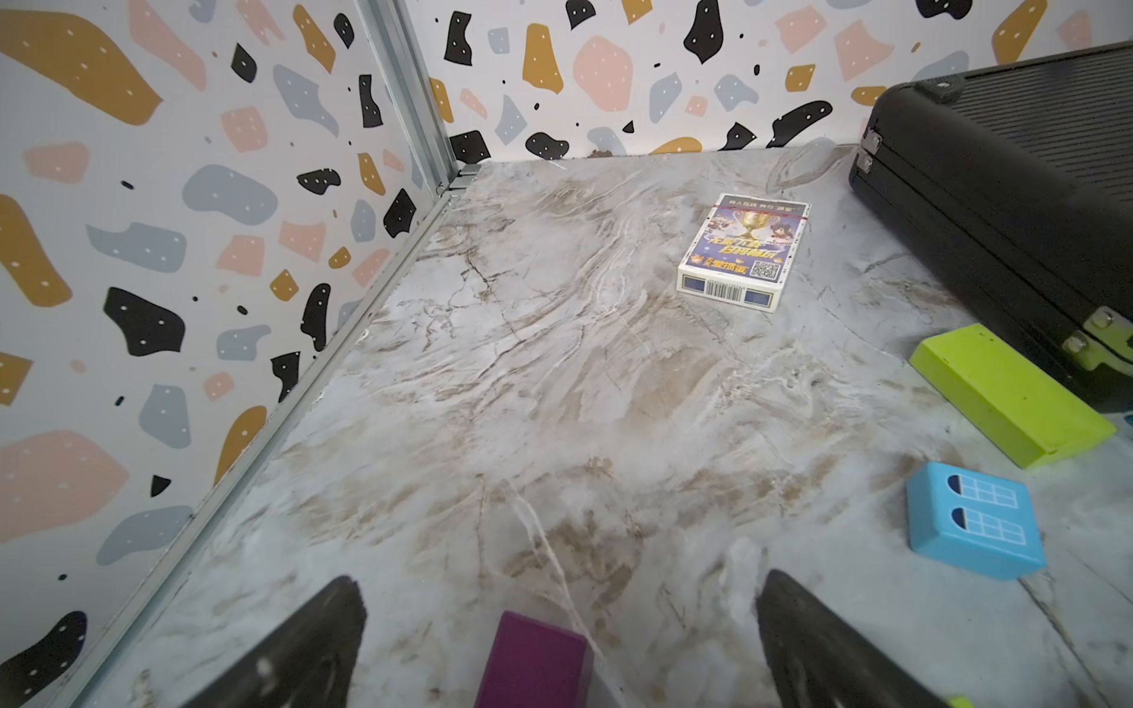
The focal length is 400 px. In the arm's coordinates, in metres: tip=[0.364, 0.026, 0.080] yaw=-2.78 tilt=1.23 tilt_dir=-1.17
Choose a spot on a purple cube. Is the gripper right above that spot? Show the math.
Purple cube: at (540, 659)
Going straight down, the gripper lands at: (578, 635)
Offset right in the image ≈ -0.012 m
Offset up in the image ≈ -0.005 m
Image right, in the arm's axes = (cos(yaw), sin(yaw)) = (cos(-2.78), sin(-2.78)) = (-0.935, -0.354)
Image up, in the arm's axes = (-sin(yaw), cos(yaw)) = (0.354, -0.935)
Move = offset right × image right + offset up × image up = -0.012 × (-0.935, -0.354) + (-0.005) × (0.354, -0.935) = (0.009, 0.009) m
Goal = tip + move = (0.364, 0.026) + (0.009, 0.009) = (0.373, 0.035) m
Distance to move = √(0.009² + 0.009²) = 0.013 m
Lined up (within 0.02 m)? 0.013 < 0.02, so yes
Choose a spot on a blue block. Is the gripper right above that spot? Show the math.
Blue block: at (973, 527)
Going straight down, the gripper lands at: (578, 635)
Offset right in the image ≈ 0.137 m
Offset up in the image ≈ 0.027 m
Image right, in the arm's axes = (cos(yaw), sin(yaw)) = (cos(-2.78), sin(-2.78)) = (-0.935, -0.354)
Image up, in the arm's axes = (-sin(yaw), cos(yaw)) = (0.354, -0.935)
Move = offset right × image right + offset up × image up = 0.137 × (-0.935, -0.354) + 0.027 × (0.354, -0.935) = (-0.119, -0.074) m
Goal = tip + move = (0.364, 0.026) + (-0.119, -0.074) = (0.245, -0.048) m
Distance to move = √((-0.119)² + (-0.074)²) = 0.140 m
Lined up (within 0.02 m)? 0.140 ≥ 0.02, so no
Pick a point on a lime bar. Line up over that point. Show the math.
Lime bar: at (1028, 399)
Going straight down, the gripper lands at: (578, 635)
Offset right in the image ≈ 0.191 m
Offset up in the image ≈ 0.074 m
Image right, in the arm's axes = (cos(yaw), sin(yaw)) = (cos(-2.78), sin(-2.78)) = (-0.935, -0.354)
Image up, in the arm's axes = (-sin(yaw), cos(yaw)) = (0.354, -0.935)
Move = offset right × image right + offset up × image up = 0.191 × (-0.935, -0.354) + 0.074 × (0.354, -0.935) = (-0.152, -0.137) m
Goal = tip + move = (0.364, 0.026) + (-0.152, -0.137) = (0.212, -0.111) m
Distance to move = √((-0.152)² + (-0.137)²) = 0.205 m
Lined up before moving (within 0.02 m)? 0.205 ≥ 0.02, so no
